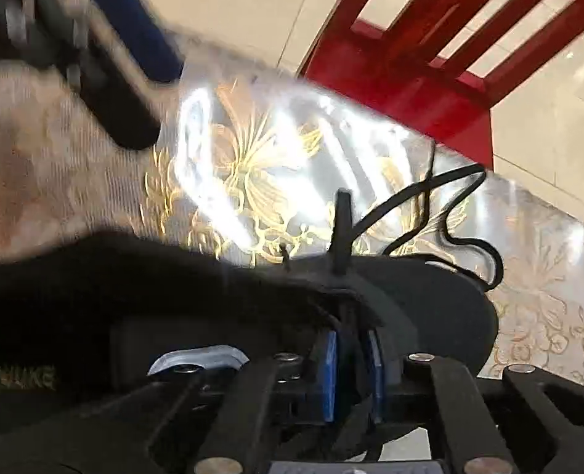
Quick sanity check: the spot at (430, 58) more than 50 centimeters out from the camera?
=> Yes.
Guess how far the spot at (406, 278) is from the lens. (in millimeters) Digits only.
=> 230
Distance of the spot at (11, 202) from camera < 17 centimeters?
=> No.
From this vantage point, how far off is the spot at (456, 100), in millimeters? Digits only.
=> 793
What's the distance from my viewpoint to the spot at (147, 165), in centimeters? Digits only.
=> 26.0
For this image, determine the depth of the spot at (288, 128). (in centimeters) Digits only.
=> 29.2
